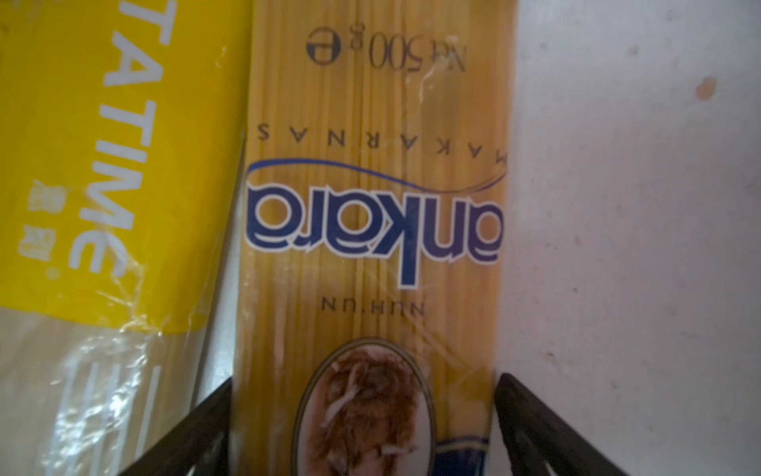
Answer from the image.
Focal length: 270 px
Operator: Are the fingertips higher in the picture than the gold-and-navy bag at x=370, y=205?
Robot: No.
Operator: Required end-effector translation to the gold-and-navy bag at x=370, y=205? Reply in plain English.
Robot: In the tool frame, the gold-and-navy bag at x=370, y=205 is offset from the fingertips by 0.3cm right, 6.2cm up and 0.8cm forward.
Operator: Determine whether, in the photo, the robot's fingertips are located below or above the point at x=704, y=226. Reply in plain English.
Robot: The robot's fingertips appear below the point at x=704, y=226 in the photo.
